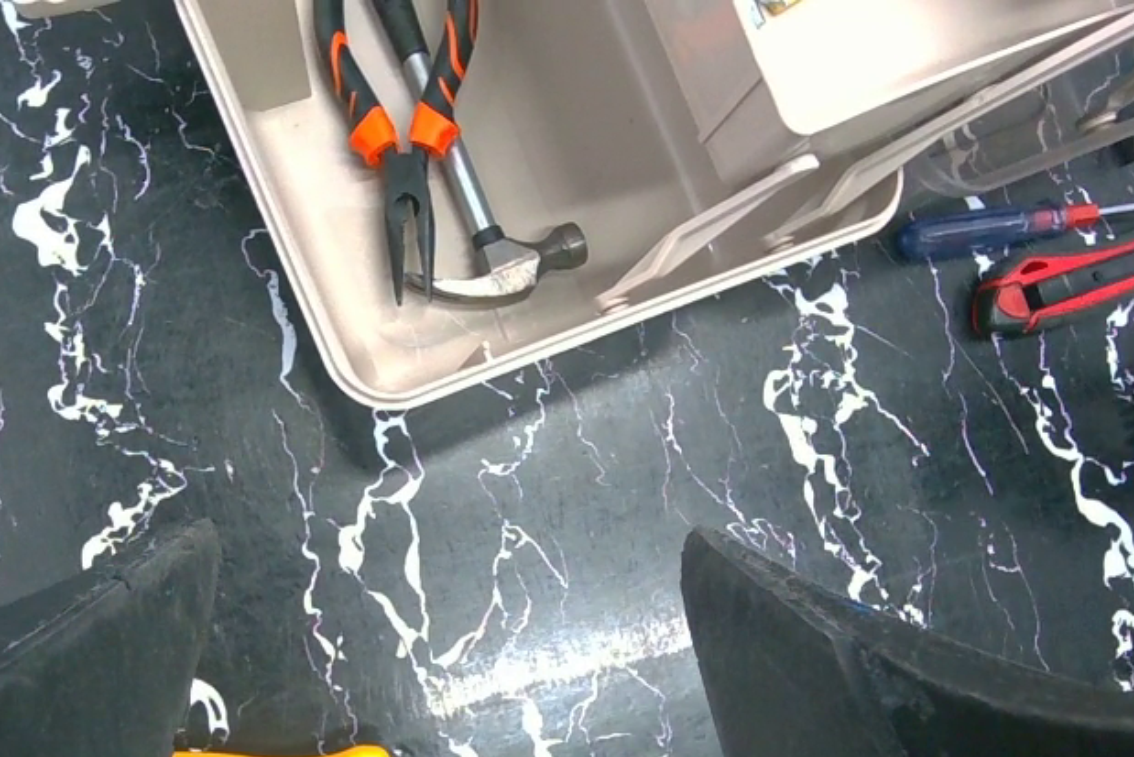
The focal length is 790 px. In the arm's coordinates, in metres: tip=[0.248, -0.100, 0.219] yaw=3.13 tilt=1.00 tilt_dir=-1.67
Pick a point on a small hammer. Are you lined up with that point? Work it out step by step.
Small hammer: pixel (502, 257)
Going straight down, the gripper lands at: (390, 539)
Error right in the image ≈ 0.048 m
Error up in the image ≈ 0.123 m
Image right, in the arm's axes = (cos(yaw), sin(yaw)) = (cos(3.13), sin(3.13)) = (-1.000, 0.012)
Image up, in the arm's axes = (-sin(yaw), cos(yaw)) = (-0.012, -1.000)
Move = error right × image right + error up × image up = 0.048 × (-1.000, 0.012) + 0.123 × (-0.012, -1.000) = (-0.049, -0.122) m
Target = tip + move = (0.248, -0.100) + (-0.049, -0.122) = (0.199, -0.222) m
Distance to move = √((-0.049)² + (-0.122)²) = 0.131 m
Lined up (within 0.02 m)? 0.131 ≥ 0.02, so no
